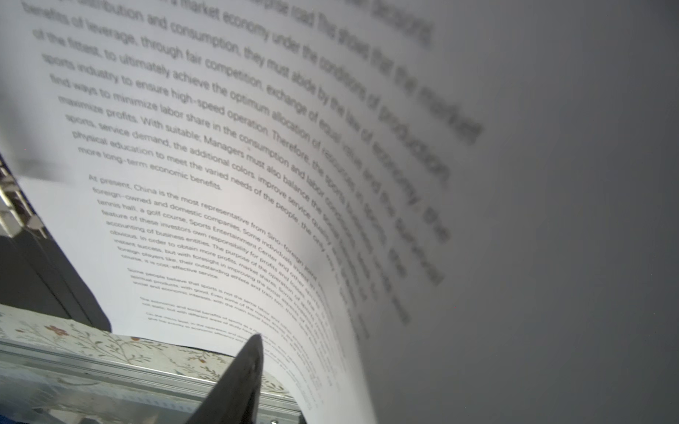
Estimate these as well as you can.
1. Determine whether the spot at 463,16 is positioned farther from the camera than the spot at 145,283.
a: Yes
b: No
b
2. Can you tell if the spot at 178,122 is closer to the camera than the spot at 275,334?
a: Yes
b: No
a
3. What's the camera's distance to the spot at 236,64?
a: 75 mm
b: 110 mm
a
